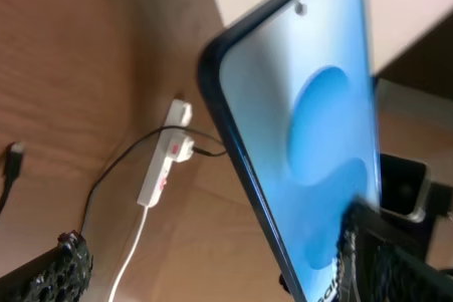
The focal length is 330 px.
Q1. How far should the hand move laterally to line up with the phone at x=286, y=88 (millimetres)?
A1. right by 17

Q2. What is the remaining forward travel for the fingers to reach the phone at x=286, y=88 (millimetres)? Digits only.
A2. 25

Q3. wrist camera vertical offset from the gripper's centerline to the phone at x=286, y=88
(in millimetres)
A3. up by 45

